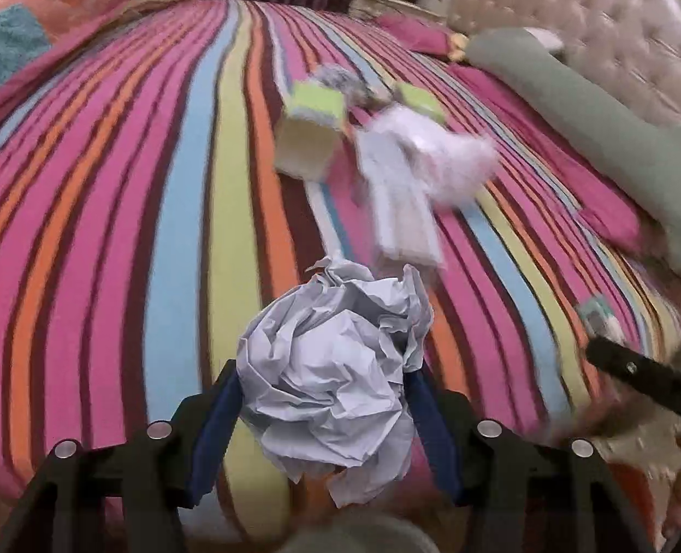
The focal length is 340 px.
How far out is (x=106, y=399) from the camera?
0.440 ft

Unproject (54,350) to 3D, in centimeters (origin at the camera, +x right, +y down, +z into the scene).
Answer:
(-16.0, 4.0, 13.5)

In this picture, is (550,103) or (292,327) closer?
(292,327)

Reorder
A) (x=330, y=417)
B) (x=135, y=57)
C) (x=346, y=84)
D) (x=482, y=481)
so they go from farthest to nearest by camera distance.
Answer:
1. (x=135, y=57)
2. (x=346, y=84)
3. (x=330, y=417)
4. (x=482, y=481)

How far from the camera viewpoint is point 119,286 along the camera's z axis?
17.0cm

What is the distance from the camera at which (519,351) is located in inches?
8.99

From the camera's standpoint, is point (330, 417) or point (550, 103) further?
point (550, 103)

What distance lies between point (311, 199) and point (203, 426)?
8.34 inches

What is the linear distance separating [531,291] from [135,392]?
31.4cm

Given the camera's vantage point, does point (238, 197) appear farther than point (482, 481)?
Yes

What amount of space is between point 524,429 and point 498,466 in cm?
17.8

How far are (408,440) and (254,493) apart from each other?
90mm

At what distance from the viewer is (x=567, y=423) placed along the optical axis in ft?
0.688

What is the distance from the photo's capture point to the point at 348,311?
0.107m

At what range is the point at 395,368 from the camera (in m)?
0.104

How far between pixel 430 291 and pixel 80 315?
23.0 cm

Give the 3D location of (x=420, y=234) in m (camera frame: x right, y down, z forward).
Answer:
(0.055, -0.029, 0.223)

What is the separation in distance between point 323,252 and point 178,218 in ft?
0.344

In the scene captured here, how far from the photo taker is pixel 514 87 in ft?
1.965

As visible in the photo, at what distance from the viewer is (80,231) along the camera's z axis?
18.2 cm

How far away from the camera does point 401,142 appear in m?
0.309

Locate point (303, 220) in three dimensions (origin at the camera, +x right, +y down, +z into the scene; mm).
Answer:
(-27, -41, 243)

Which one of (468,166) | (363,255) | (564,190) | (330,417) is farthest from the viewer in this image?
(564,190)
